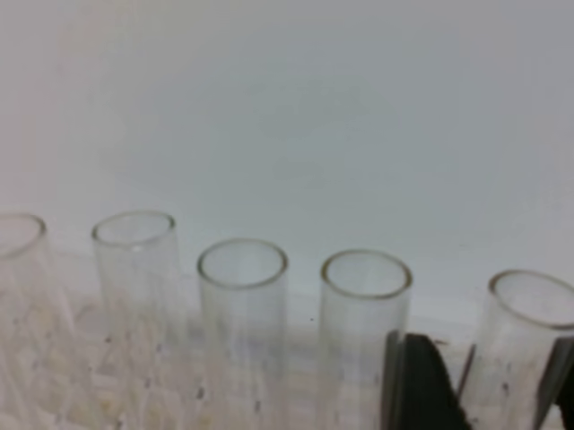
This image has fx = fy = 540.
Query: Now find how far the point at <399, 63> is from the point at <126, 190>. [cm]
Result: ~17 cm.
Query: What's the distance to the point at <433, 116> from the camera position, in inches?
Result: ~10 in.
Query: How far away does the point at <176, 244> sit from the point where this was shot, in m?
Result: ~0.33 m.
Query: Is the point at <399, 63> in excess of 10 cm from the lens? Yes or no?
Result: Yes.
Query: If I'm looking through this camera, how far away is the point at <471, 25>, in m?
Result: ~0.23 m.
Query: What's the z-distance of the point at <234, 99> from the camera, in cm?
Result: ~28 cm.
